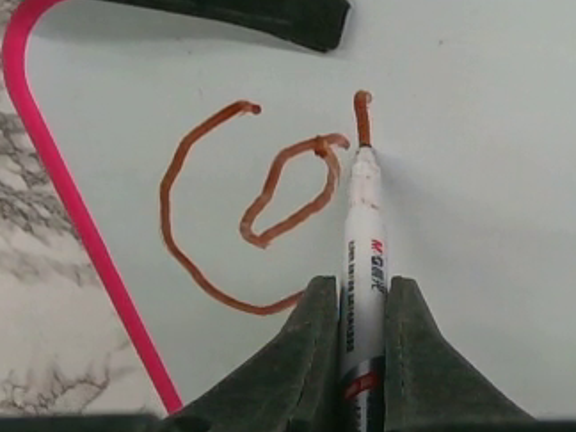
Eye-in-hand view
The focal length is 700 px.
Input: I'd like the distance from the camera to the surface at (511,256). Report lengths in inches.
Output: Depth: 7 in.
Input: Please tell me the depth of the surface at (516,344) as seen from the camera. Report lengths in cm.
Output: That's 20 cm.
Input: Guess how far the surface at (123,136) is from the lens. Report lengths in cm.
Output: The depth is 19 cm.
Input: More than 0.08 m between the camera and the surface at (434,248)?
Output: Yep.
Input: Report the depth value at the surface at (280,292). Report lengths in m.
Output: About 0.20 m from the camera.
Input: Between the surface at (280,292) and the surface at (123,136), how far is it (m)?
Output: They're about 0.06 m apart.
